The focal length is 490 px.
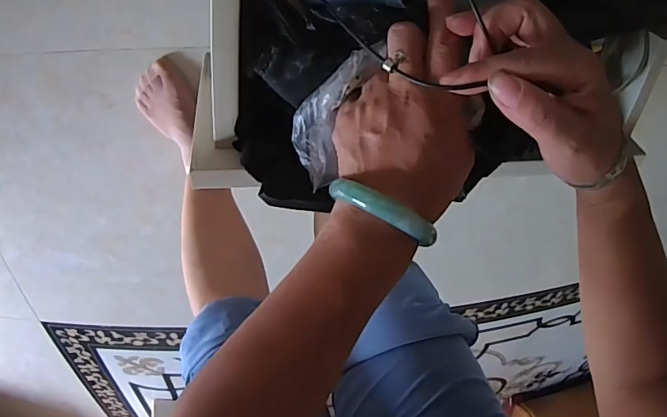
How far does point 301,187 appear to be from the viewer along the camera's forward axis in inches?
12.24

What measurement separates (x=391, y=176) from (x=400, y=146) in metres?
0.02

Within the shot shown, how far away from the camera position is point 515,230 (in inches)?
46.76

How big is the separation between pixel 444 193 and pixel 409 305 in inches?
10.28

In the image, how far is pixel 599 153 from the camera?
233 millimetres

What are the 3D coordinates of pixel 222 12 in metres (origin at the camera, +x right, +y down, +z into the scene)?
(-0.070, -0.120, 0.281)

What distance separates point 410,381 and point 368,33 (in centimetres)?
33.9

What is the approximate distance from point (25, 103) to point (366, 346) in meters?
0.66

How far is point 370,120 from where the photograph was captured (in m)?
0.27

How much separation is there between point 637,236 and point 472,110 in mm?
133

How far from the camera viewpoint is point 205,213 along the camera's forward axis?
695mm

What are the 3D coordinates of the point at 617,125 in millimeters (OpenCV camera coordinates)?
(158, -41, 236)

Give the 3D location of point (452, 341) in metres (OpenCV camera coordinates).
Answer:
(0.126, 0.148, 0.510)

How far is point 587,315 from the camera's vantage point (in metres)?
0.31

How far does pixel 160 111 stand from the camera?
734 millimetres

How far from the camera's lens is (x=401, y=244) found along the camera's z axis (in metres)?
0.28

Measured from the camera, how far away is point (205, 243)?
0.66 m
